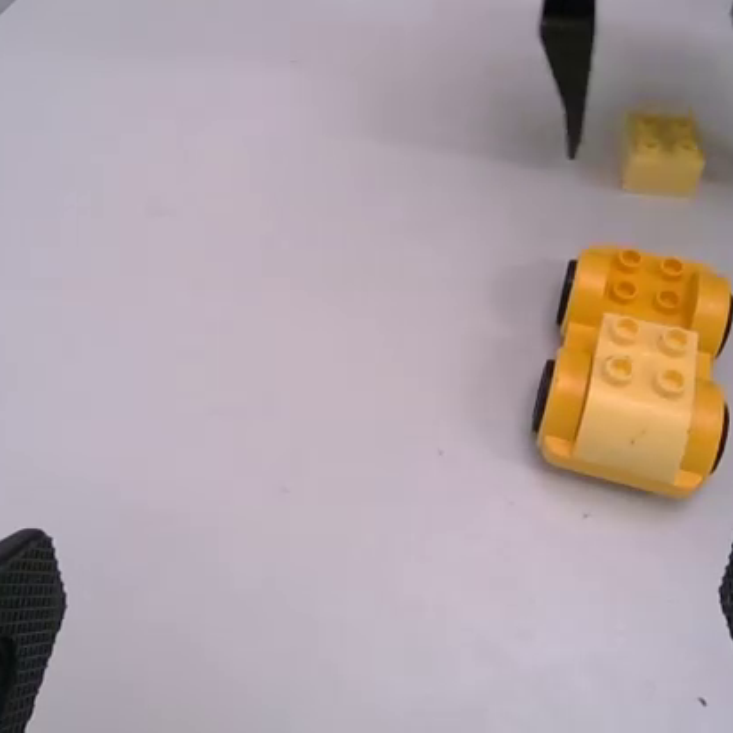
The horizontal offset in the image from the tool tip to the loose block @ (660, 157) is 0.120 m to the right.
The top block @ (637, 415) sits 0.143 m from the gripper's fingertips.
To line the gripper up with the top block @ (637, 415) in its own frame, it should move 0.076 m to the right and 0.051 m down.
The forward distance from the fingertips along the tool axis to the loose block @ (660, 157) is 0.238 m.
